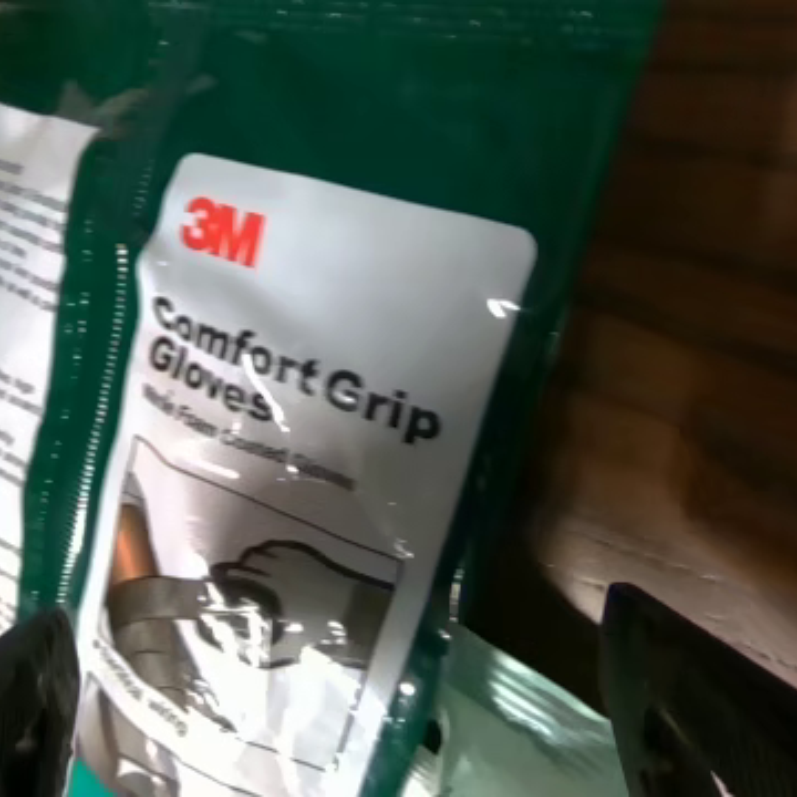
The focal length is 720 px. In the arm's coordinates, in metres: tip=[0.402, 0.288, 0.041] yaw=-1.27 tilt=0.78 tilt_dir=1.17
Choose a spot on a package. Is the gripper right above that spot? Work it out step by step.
Package: pixel (284, 178)
Where the gripper would land: (356, 642)
Error right in the picture ≈ -0.004 m
Error up in the picture ≈ 0.065 m
Picture right, in the arm's axes = (cos(yaw), sin(yaw)) = (cos(-1.27), sin(-1.27)) = (0.296, -0.955)
Picture up, in the arm's axes = (-sin(yaw), cos(yaw)) = (0.955, 0.296)
Move = error right · picture right + error up · picture up = -0.004 · (0.296, -0.955) + 0.065 · (0.955, 0.296) = (0.061, 0.023) m
Target = tip + move = (0.402, 0.288) + (0.061, 0.023) = (0.463, 0.311) m
Length of the move = √(0.061² + 0.023²) = 0.065 m
Lined up (within 0.02 m)? 0.065 ≥ 0.02, so no
